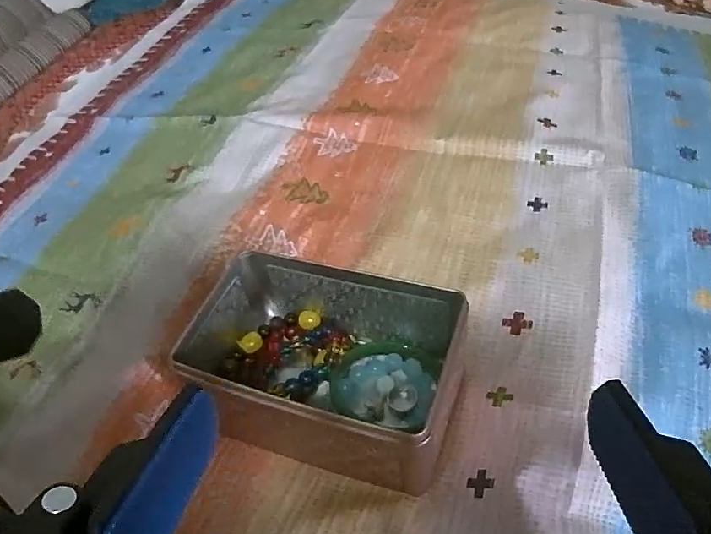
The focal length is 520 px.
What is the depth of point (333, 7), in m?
0.700
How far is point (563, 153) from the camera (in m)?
0.446
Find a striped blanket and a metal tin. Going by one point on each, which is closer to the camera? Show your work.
Striped blanket: pixel (700, 213), depth ≈ 39.0 cm
Metal tin: pixel (259, 286), depth ≈ 32.2 cm
Compare the depths: 32.2 < 39.0
Closer to the camera: metal tin
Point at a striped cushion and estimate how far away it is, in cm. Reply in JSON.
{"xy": [15, 11], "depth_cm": 68.8}
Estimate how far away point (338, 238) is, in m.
0.399
